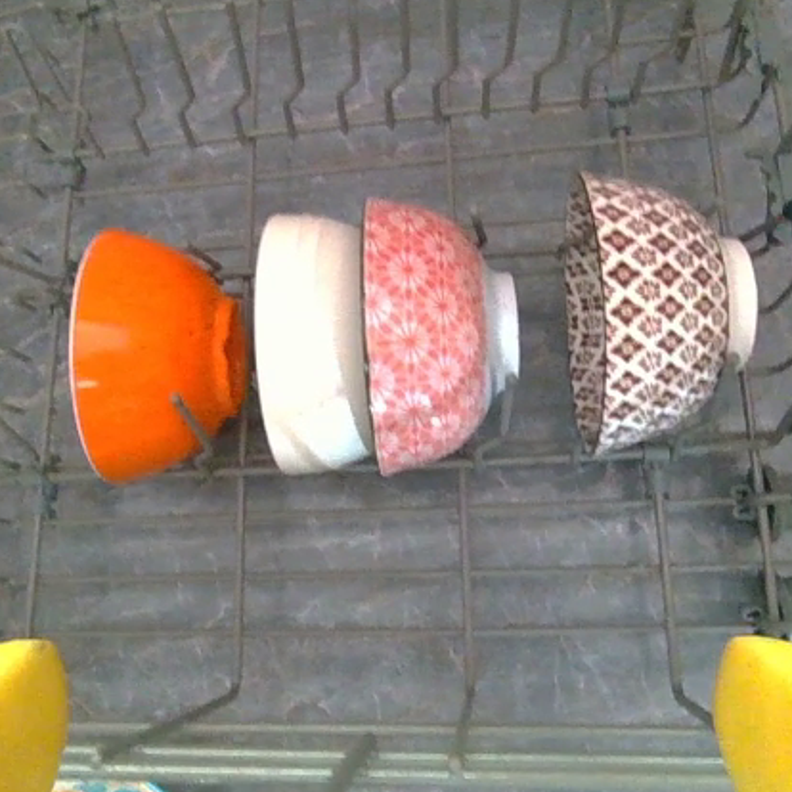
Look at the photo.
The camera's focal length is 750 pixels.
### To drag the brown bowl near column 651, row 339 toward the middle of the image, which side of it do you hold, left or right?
Left

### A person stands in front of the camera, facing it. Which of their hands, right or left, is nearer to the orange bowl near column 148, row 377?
Right

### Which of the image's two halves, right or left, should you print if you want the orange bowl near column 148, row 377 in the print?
Left

